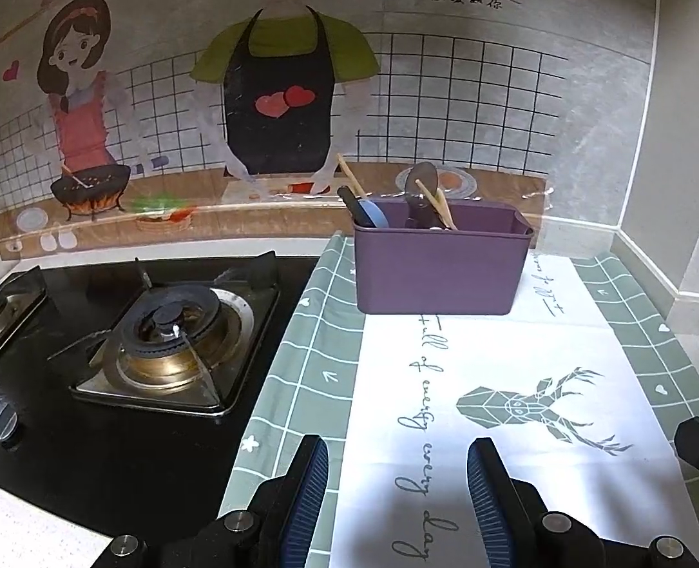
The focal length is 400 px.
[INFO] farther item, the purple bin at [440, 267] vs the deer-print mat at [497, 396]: the purple bin
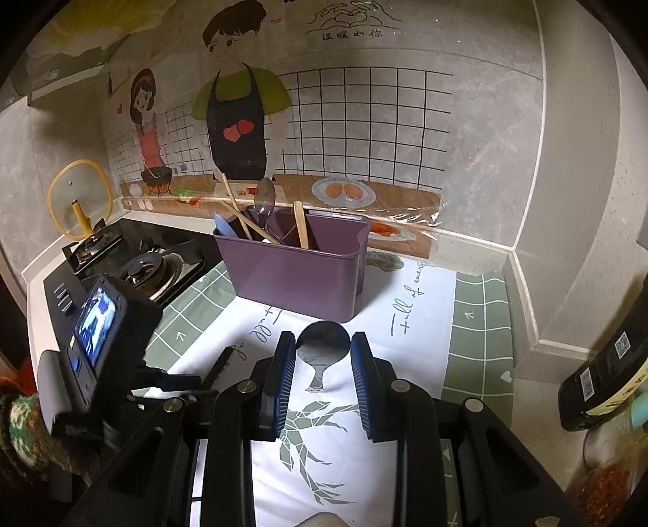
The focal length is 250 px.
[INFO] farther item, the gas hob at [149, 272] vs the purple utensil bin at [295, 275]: the gas hob
